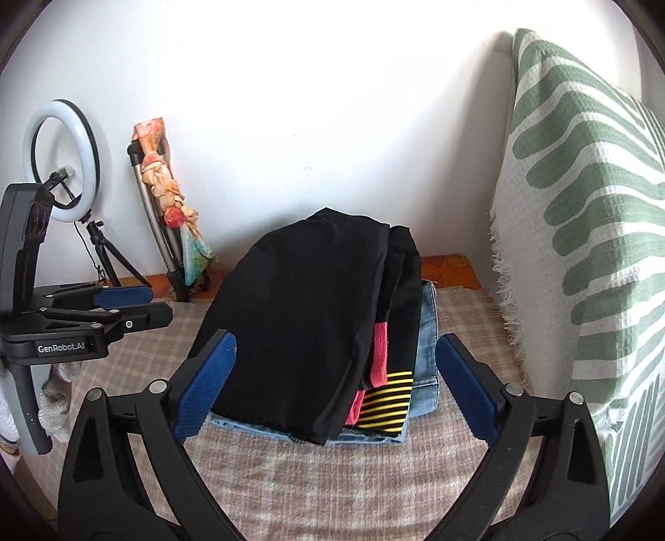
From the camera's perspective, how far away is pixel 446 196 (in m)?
0.38

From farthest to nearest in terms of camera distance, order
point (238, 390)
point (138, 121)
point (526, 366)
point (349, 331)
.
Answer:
point (138, 121) → point (526, 366) → point (349, 331) → point (238, 390)

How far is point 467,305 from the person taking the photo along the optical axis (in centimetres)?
35.5

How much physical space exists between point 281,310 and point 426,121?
0.31m

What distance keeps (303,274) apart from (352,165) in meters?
0.19

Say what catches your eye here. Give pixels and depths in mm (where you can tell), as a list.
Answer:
- tripod [62,158]
- checked blanket [315,477]: 199 mm

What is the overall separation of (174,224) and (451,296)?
0.45 metres

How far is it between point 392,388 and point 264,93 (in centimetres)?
37.9

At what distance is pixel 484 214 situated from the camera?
0.40m

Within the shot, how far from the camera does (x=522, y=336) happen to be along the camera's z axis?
25.9 centimetres

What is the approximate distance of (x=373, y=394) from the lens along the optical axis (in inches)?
7.57

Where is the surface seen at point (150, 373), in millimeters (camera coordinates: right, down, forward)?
(-294, 178, 305)

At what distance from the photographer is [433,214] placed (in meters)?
0.41

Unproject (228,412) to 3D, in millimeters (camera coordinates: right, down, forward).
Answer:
(-79, 112, 158)

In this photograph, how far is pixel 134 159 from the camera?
0.27 metres

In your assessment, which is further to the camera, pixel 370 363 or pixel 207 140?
pixel 207 140

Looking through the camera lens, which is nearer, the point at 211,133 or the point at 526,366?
the point at 526,366

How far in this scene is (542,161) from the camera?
0.21 m
